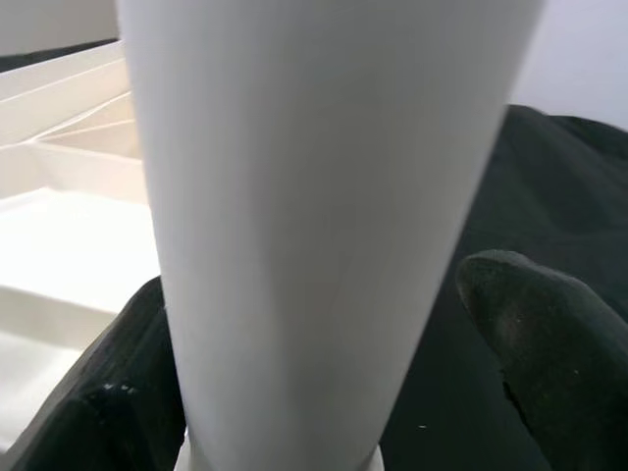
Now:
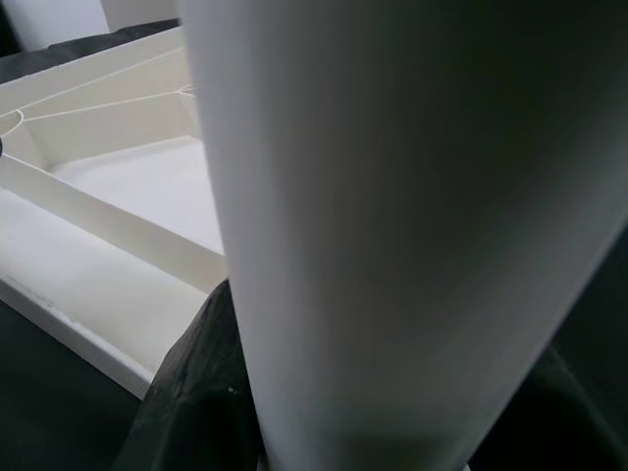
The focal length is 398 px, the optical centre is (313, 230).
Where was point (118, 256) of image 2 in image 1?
out of view
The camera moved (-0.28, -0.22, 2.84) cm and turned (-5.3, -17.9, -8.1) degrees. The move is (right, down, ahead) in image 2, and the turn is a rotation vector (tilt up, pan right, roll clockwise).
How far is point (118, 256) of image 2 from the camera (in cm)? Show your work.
Same point in image 1: out of view, so can't triangulate
Depth ≈ 18.8 cm
